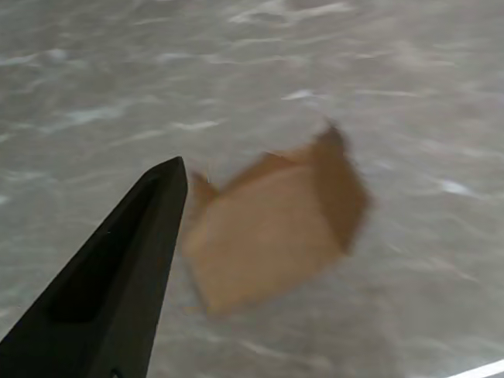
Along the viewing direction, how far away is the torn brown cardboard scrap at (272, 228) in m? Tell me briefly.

Around 0.286 m.

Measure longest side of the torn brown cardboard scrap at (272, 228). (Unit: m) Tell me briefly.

Somewhere around 0.109 m.

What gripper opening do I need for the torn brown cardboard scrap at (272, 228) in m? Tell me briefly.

Best guess: 0.077 m.

